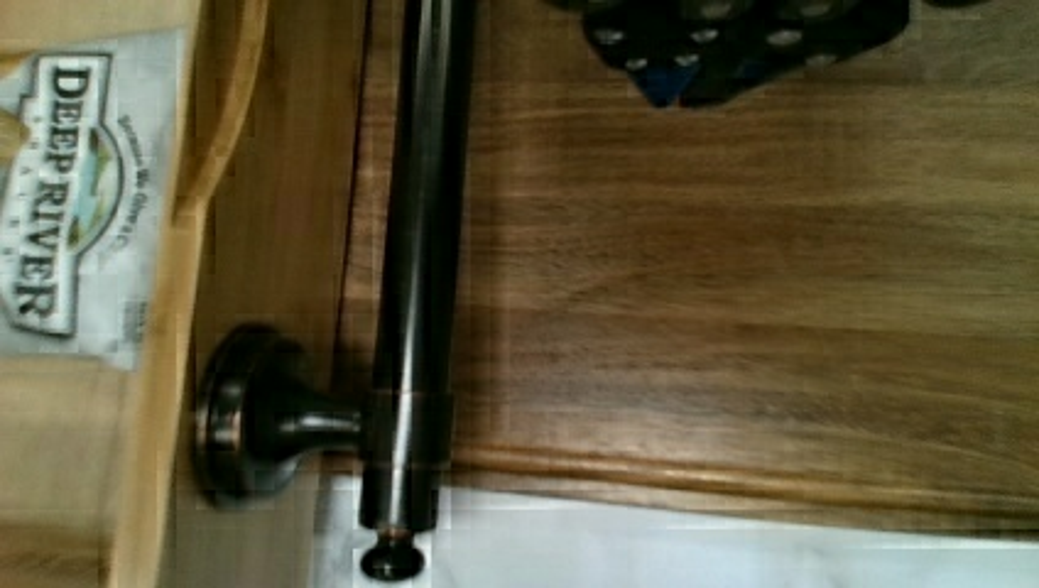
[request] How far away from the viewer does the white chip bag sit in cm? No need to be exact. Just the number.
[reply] 26
